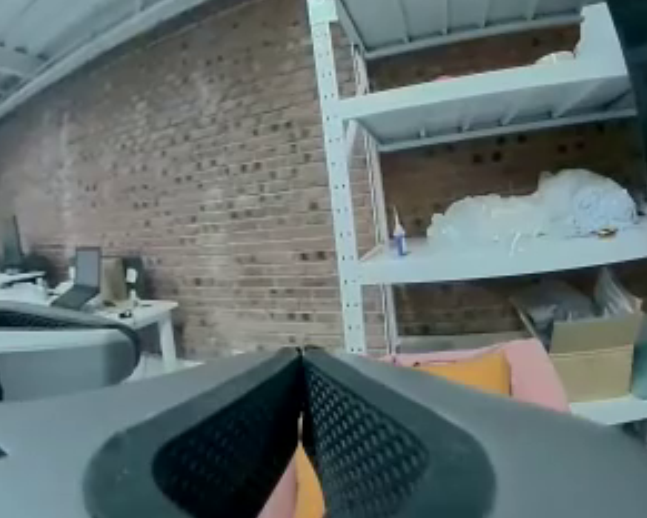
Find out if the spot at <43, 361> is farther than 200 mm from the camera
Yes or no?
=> No.
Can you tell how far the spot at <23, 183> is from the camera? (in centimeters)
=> Approximately 234.2 cm.
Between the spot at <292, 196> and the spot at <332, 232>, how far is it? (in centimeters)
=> Approximately 25.7 cm.
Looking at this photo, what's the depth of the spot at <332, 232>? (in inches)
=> Approximately 60.4 in.
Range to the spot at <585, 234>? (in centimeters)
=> Approximately 76.5 cm.
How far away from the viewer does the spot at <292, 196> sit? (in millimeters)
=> Approximately 1565 mm.
